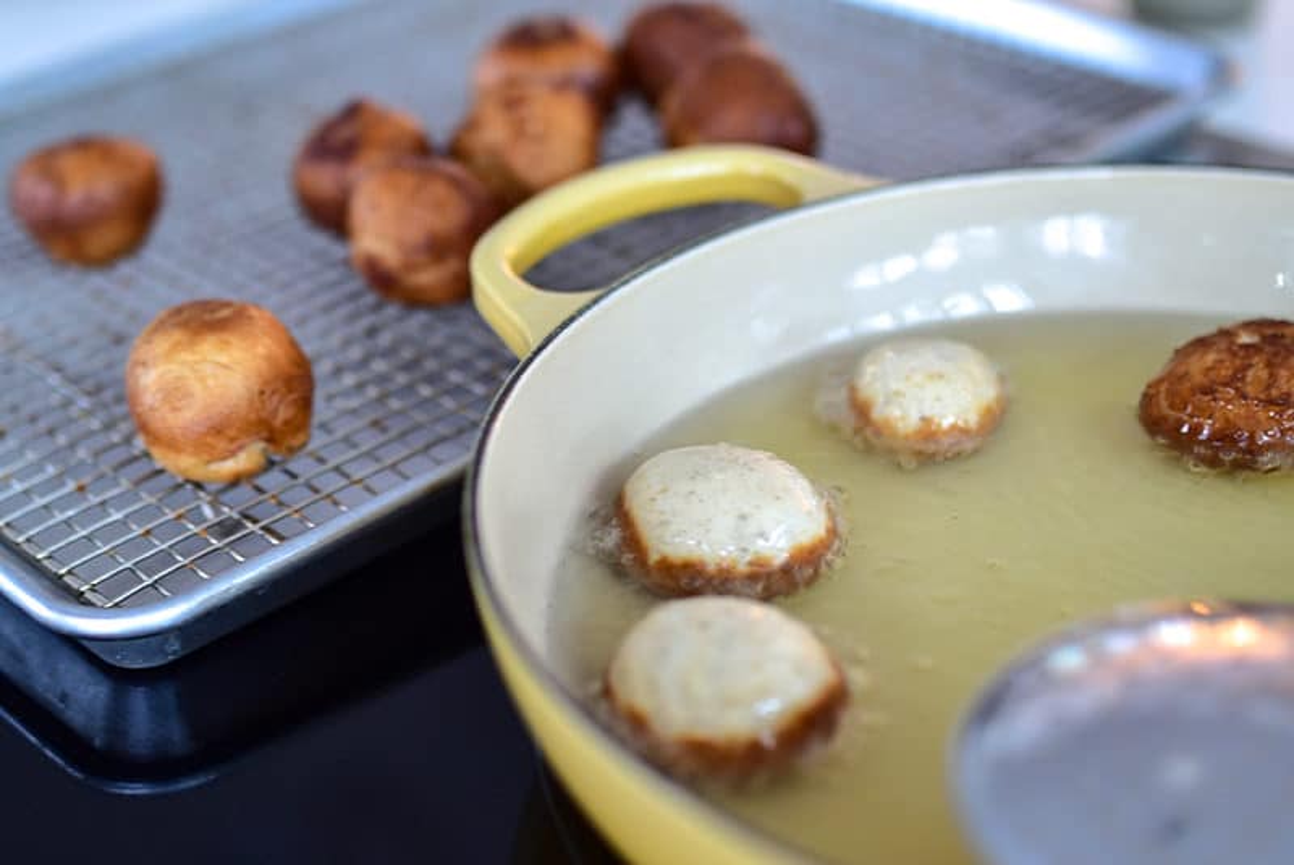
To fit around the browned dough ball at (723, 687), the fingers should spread 4 centimetres.
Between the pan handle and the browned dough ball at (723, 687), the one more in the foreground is the browned dough ball.
